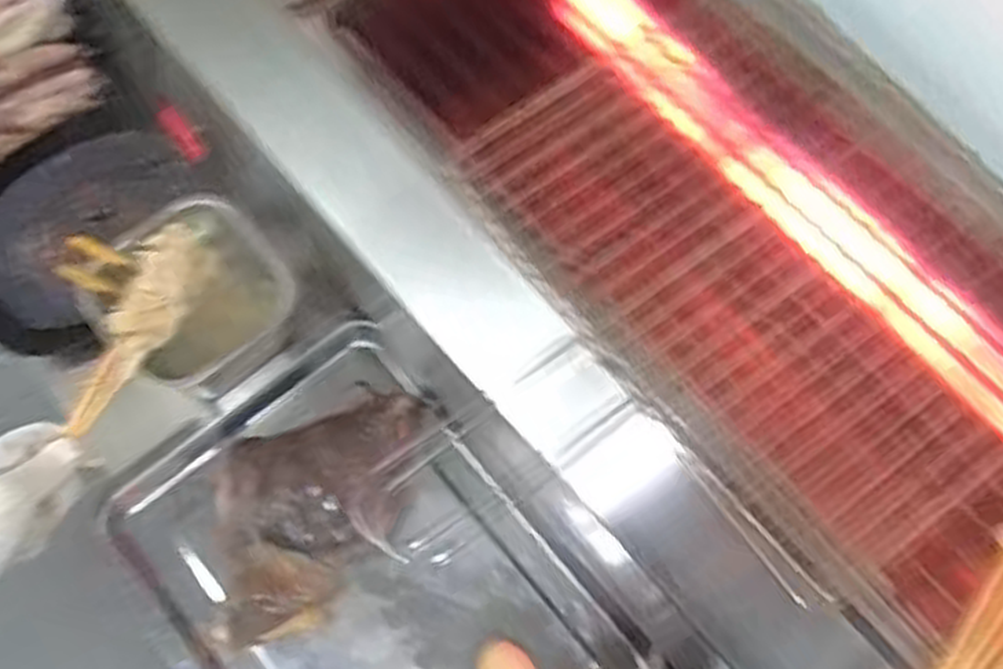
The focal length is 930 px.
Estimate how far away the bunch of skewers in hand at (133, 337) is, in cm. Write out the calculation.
Opposite edges: (81, 237), (81, 439)
Real size ≈ 14.3 cm
Apparent size = 439 - 237 = 202 px
Distance from the camera = focal length · real size / apparent size = 930 · 14.3 / 202 = 65.8 cm
